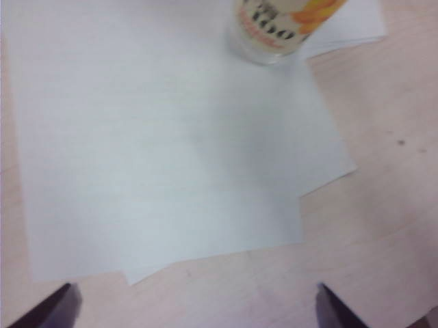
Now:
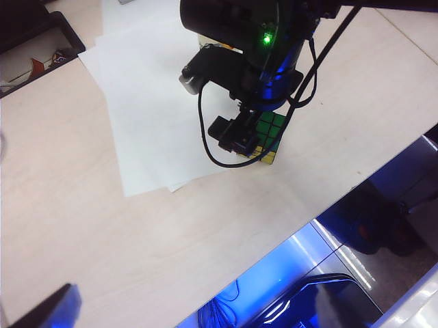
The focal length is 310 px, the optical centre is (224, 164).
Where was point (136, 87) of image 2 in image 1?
[78, 30]
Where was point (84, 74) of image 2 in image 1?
out of view
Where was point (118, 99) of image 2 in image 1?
[32, 51]
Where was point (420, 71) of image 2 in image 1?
out of view
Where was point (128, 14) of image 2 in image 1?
out of view
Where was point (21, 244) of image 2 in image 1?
out of view
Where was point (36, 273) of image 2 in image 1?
out of view
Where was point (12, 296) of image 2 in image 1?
out of view
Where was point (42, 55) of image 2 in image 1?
out of view
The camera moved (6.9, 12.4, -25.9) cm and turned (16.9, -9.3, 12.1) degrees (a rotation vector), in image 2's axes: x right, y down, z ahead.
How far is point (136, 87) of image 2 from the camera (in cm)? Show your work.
Same point in image 1: (78, 30)
Lens distortion: small
Corrected for the turn = (78, 30) rotated by (-16.9, 9.3, -12.1) degrees = (130, 157)
Disparity in y = 157 - 87 = 70 px
Pixels from centre = 157 - 164 = -7 px
Depth = (focal length * move down - pixels from centre * move ahead) / disparity = (310 * 12.4 - (-7) * (-25.9)) / 70 = (3844 - 181.3) / 70 = 3662.7 / 70 = 52.3 cm
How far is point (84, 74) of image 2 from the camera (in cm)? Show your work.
Same point in image 1: out of view, so can't triangulate
Estimated depth ~ 52.9 cm
